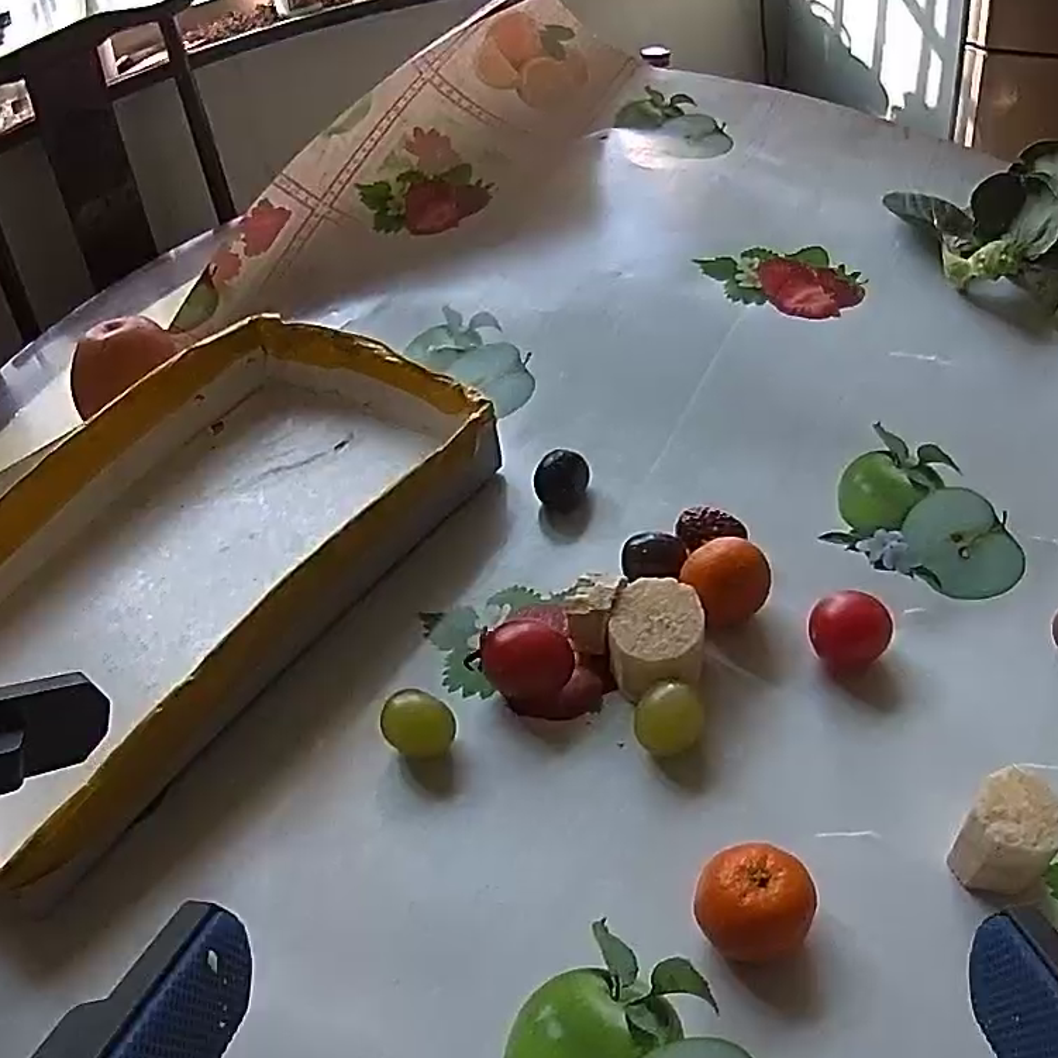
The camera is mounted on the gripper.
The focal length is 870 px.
Which sits closer to the camera, the tray at pixel (x=196, y=533) or the small orange at pixel (x=751, y=895), in this frame?

the small orange

Wider than 2 cm? I mean the small orange at pixel (x=751, y=895).

Yes.

